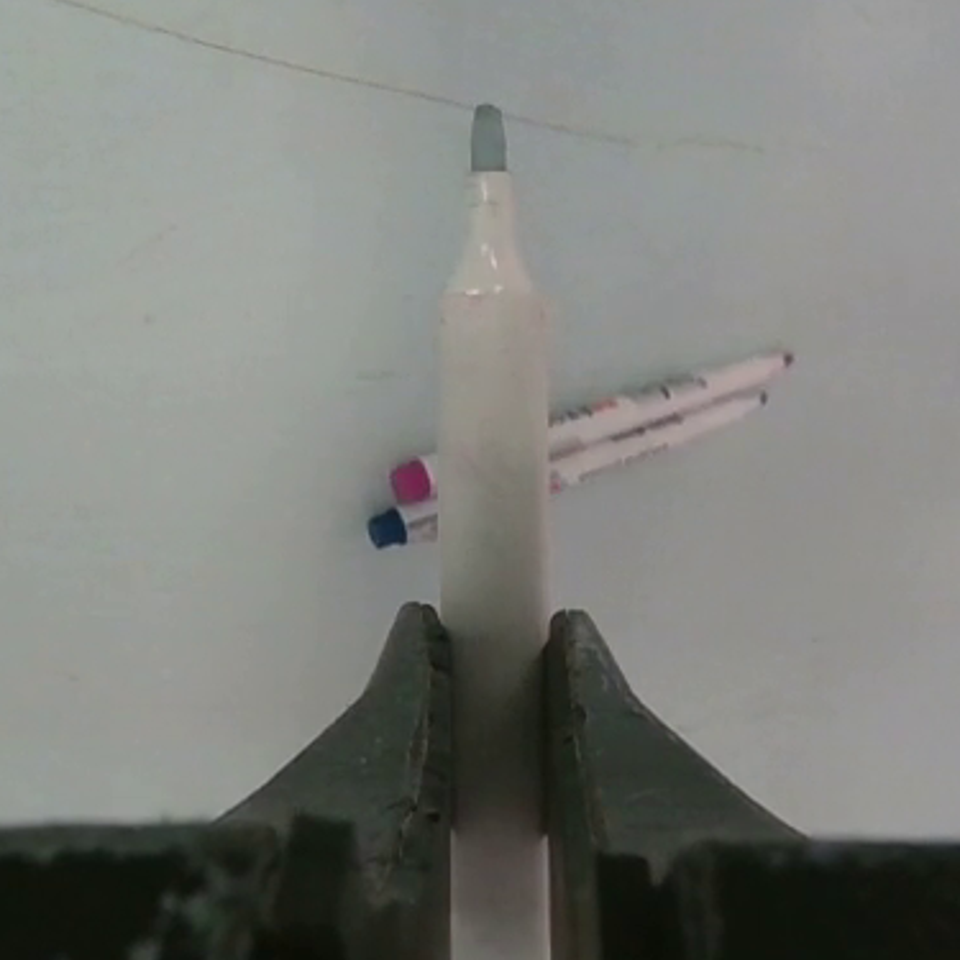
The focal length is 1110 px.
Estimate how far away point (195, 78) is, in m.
0.22
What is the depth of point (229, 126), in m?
0.23
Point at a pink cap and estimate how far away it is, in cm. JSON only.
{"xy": [413, 480], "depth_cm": 28.5}
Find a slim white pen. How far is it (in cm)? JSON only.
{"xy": [495, 334], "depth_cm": 12.2}
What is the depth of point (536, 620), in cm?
13.0
